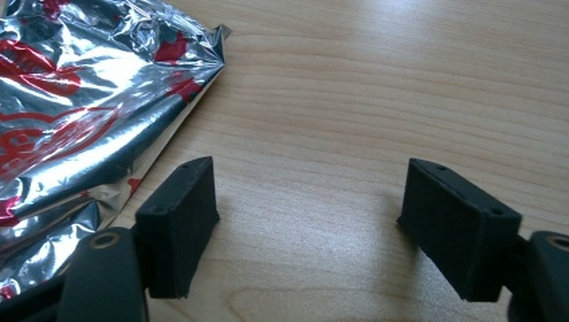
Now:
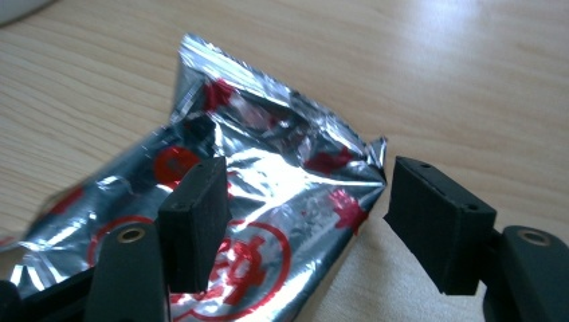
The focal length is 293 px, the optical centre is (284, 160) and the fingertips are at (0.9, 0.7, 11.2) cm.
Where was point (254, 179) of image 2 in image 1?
[104, 73]
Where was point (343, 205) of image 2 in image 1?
[179, 82]
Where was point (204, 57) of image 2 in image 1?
out of view
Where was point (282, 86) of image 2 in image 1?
out of view
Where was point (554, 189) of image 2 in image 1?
[387, 64]
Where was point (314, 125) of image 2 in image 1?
[157, 18]
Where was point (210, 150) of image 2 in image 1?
[56, 48]
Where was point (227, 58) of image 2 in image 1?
out of view
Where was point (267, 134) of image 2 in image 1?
[116, 32]
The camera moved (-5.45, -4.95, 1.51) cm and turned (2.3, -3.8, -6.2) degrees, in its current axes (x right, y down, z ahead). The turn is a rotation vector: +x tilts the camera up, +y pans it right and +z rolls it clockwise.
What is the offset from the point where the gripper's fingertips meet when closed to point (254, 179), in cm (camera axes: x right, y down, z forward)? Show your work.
Match in image 1: (104, 73)
Lens distortion: small
Without the rotation = (104, 73) rotated by (-2.3, 3.8, 6.2) degrees = (141, 72)
Shift in x = 141 - 254 = -113 px
Pixels from centre = 141 - 284 = -143 px
Depth = (focal length * move right - pixels from centre * move ahead) / shift = (293 * (-5.45) - (-143) * 1.51) / (-113) = (-1596.85 - (-215.93)) / (-113) = -1380.92 / (-113) = 12.2 cm
Right of the camera = (x - centre x) * depth / focal length = (254 - 284) * 12.2 / 293 = -1.2 cm
Down from the camera = (y - centre y) * depth / focal length = (179 - 160) * 12.2 / 293 = 0.8 cm
From the fingertips = (right, down, depth) - fingertips = (-1.2, 0.8, 12.2) - (0.9, 0.7, 11.2) = (-2.1, 0.1, 1.0) cm
Is that point where the fingertips would close? maybe
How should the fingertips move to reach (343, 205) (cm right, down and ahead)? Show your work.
Match in image 1: (179, 82)
Lens distortion: small
Without the rotation = (179, 82) rotated by (-2.3, 3.8, 6.2) degrees = (209, 86)
Shift in x = 209 - 343 = -134 px
Pixels from centre = 209 - 284 = -75 px
Depth = (focal length * move right - pixels from centre * move ahead) / shift = (293 * (-5.45) - (-75) * 1.51) / (-134) = (-1596.85 - (-113.25)) / (-134) = -1483.6 / (-134) = 11.1 cm
Right of the camera = (x - centre x) * depth / focal length = (343 - 284) * 11.1 / 293 = 2.2 cm
Down from the camera = (y - centre y) * depth / focal length = (205 - 160) * 11.1 / 293 = 1.7 cm
From the fingertips = (right, down, depth) - fingertips = (2.2, 1.7, 11.1) - (0.9, 0.7, 11.2) = (1.3, 1.0, -0.1) cm
Is that point where the fingertips would close? yes
